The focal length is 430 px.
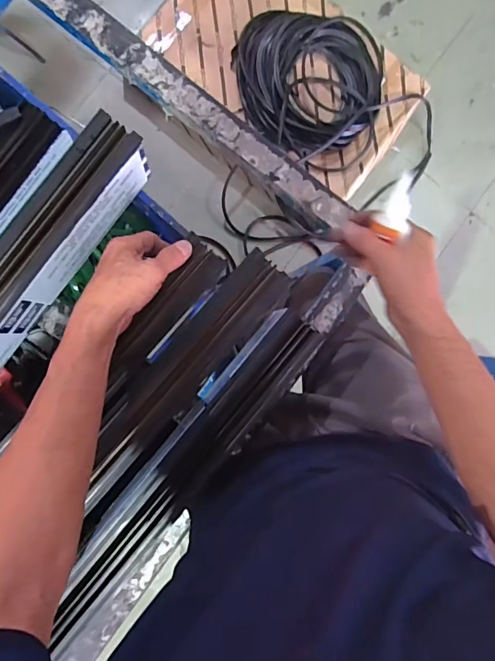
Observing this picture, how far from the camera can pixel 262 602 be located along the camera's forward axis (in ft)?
0.79

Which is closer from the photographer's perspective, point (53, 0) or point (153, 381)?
point (153, 381)

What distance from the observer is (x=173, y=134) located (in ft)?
4.62

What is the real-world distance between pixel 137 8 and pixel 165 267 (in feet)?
4.30

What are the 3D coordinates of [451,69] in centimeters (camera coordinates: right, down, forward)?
(72.5, -92.7, 152.8)

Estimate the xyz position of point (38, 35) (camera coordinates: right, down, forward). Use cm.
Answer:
(-64.4, -91.1, 134.0)

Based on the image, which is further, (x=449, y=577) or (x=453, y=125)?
(x=453, y=125)

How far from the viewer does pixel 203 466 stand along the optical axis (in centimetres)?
48.1

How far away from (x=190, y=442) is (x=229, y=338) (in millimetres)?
121

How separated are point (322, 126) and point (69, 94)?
0.80 metres

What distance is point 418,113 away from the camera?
146.5 centimetres

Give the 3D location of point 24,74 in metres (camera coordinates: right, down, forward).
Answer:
(-0.690, -0.792, 1.343)

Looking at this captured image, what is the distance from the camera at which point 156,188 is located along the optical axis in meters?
1.41

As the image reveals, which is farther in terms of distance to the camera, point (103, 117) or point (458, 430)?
point (103, 117)

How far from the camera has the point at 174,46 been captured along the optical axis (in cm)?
130.8

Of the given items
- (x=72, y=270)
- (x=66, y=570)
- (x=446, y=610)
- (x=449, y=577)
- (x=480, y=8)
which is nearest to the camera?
(x=446, y=610)

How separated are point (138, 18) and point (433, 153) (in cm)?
105.6

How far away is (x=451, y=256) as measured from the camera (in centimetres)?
153.6

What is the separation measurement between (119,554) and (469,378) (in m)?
0.39

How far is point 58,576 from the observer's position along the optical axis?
1.052 ft

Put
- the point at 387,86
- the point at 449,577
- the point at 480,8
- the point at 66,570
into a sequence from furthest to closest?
1. the point at 480,8
2. the point at 387,86
3. the point at 66,570
4. the point at 449,577

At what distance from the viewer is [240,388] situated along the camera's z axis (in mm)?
477

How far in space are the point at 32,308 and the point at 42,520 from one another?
0.883 feet
